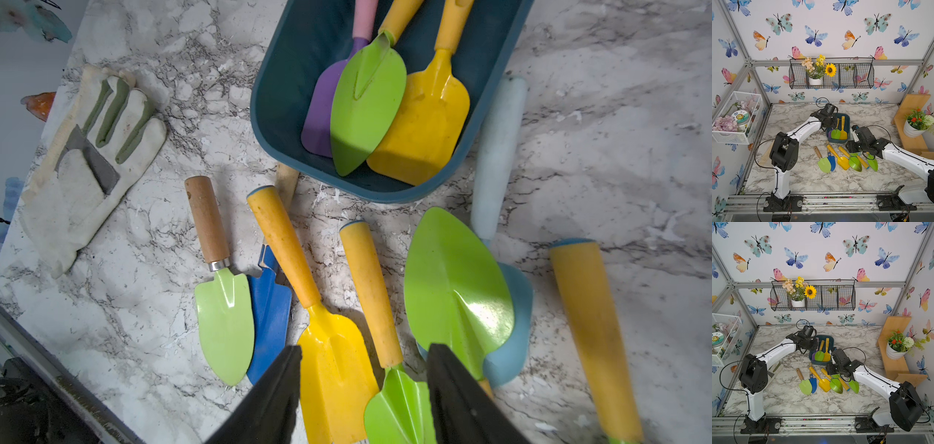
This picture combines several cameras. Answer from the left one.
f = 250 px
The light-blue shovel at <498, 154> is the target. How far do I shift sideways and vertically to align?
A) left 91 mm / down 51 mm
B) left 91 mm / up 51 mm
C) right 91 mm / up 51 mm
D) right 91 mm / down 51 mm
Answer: C
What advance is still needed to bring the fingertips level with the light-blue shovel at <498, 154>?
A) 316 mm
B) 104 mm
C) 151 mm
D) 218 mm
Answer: B
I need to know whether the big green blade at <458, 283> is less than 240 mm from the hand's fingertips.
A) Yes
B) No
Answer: A
